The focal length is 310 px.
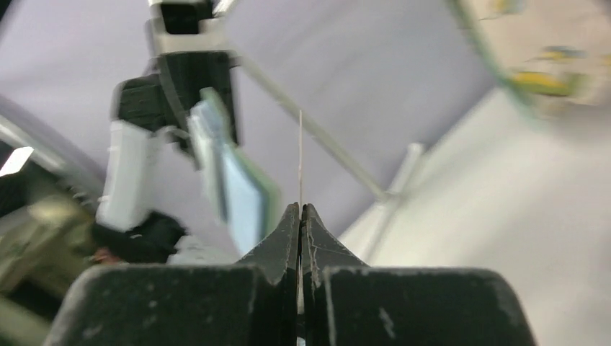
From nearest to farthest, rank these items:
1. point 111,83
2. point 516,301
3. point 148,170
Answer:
point 516,301 → point 148,170 → point 111,83

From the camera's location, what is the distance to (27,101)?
2.436 feet

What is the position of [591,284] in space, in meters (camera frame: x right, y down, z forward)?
(0.304, 0.117, 0.328)

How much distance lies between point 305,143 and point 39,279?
243.60 inches

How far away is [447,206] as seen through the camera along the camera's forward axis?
581mm

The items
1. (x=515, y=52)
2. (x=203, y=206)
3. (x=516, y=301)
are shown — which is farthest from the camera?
(x=203, y=206)

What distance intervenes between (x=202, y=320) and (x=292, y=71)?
757mm

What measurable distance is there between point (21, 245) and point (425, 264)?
6305 millimetres

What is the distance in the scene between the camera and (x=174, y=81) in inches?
11.86

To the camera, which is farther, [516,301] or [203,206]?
[203,206]

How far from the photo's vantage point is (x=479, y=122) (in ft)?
2.211

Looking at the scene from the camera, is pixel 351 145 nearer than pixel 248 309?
No

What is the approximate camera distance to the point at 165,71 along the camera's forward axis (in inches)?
11.83

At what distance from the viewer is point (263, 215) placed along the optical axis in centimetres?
20.1

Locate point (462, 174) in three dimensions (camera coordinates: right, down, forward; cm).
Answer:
(31.0, 0.1, 60.6)

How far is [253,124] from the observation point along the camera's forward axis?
30.71 inches

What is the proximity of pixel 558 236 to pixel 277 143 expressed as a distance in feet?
1.922

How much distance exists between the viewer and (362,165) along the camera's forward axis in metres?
0.828

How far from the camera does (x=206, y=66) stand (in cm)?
31.6

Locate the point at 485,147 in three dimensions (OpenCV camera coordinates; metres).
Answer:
(0.355, -0.052, 0.606)

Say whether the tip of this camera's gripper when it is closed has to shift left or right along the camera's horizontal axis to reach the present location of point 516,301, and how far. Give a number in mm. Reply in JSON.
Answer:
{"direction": "right", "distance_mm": 24}

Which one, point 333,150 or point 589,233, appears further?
point 333,150

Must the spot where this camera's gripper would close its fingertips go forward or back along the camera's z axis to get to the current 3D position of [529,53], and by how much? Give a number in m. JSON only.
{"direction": "forward", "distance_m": 0.200}

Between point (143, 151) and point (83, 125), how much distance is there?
469 mm

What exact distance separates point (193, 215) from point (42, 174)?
340mm

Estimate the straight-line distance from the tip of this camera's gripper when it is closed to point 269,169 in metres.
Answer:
0.681

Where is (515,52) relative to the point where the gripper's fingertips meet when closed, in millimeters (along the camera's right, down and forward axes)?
(246, -158, 207)
